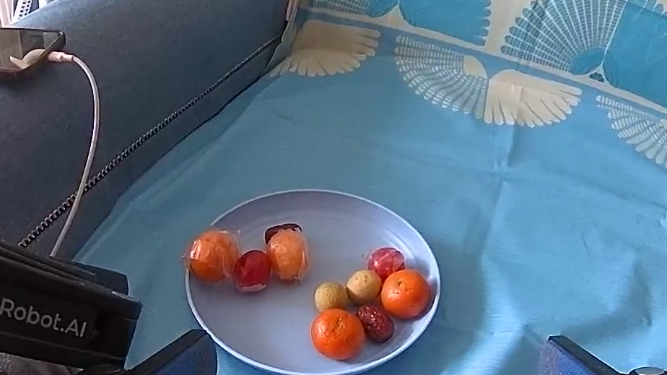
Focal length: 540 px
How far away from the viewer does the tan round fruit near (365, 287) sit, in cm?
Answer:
~40.7 centimetres
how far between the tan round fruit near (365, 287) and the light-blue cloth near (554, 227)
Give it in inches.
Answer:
~8.6 inches
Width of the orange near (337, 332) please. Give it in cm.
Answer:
~3.7 centimetres
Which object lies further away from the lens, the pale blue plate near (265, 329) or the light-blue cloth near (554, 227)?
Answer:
The light-blue cloth
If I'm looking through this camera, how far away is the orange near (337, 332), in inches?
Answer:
~14.4 inches
